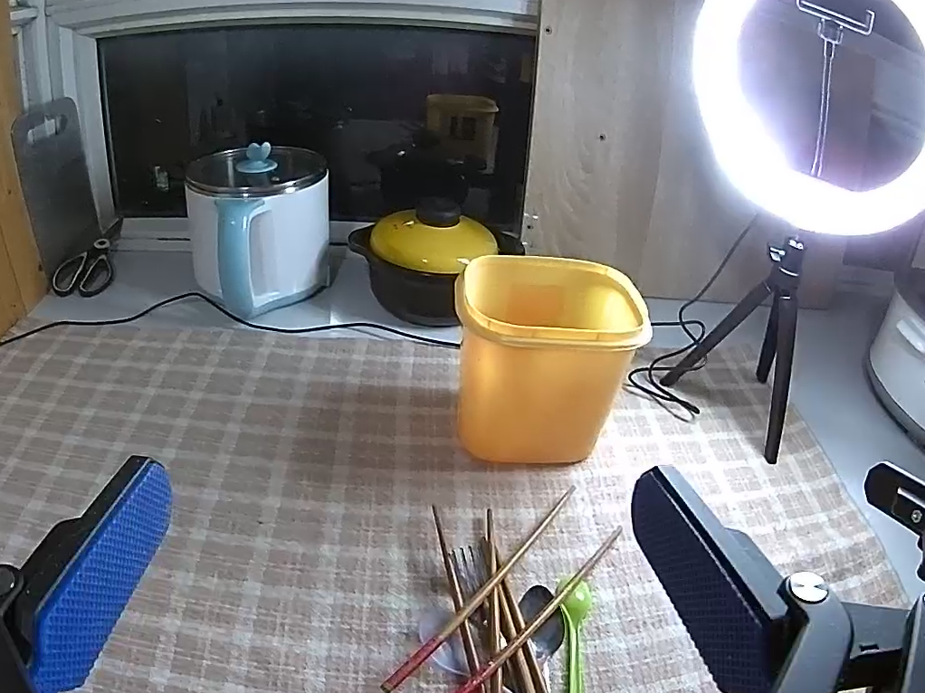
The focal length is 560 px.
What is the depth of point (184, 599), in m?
0.31
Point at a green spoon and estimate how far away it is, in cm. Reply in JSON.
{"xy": [576, 607], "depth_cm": 31.6}
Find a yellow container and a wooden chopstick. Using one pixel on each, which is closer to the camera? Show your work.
Yellow container: at (576, 346), depth: about 35.6 cm
Wooden chopstick: at (416, 660), depth: about 28.4 cm
Comparison: 28.4 < 35.6
Answer: wooden chopstick
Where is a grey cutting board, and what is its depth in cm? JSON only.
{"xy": [49, 129], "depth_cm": 60.4}
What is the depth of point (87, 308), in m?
0.60
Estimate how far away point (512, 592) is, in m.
0.34
